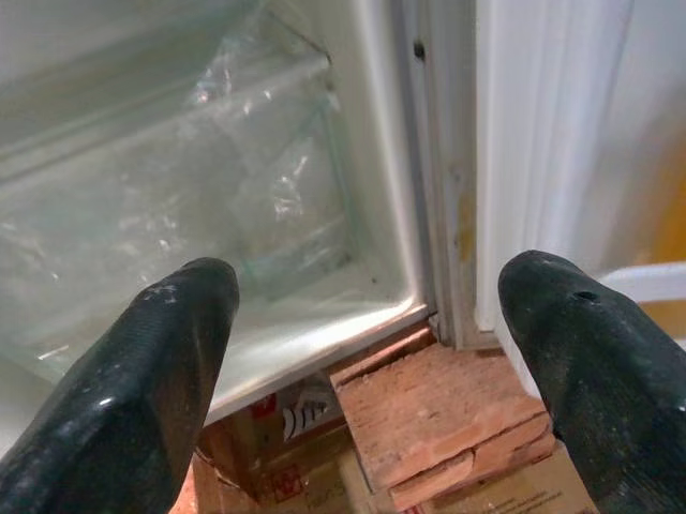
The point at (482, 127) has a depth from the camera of 9 in.
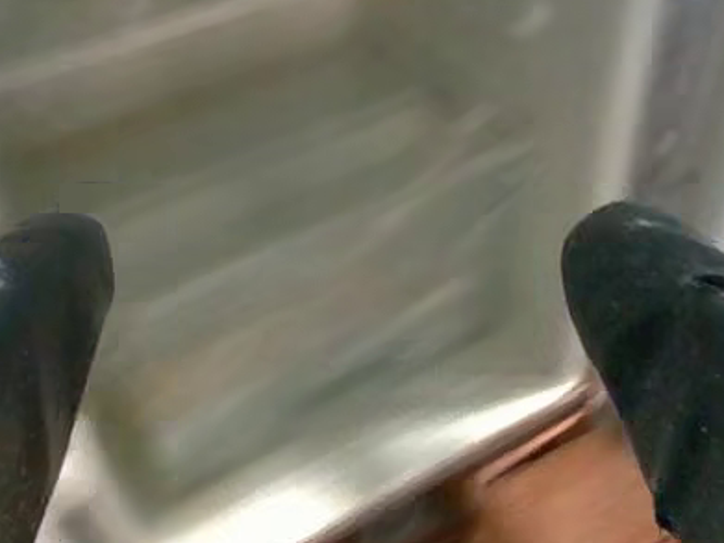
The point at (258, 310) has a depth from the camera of 22 in.
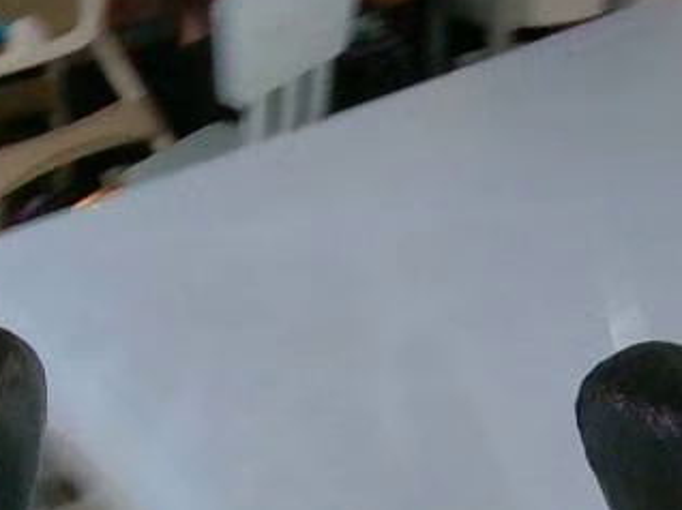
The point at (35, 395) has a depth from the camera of 4 in.
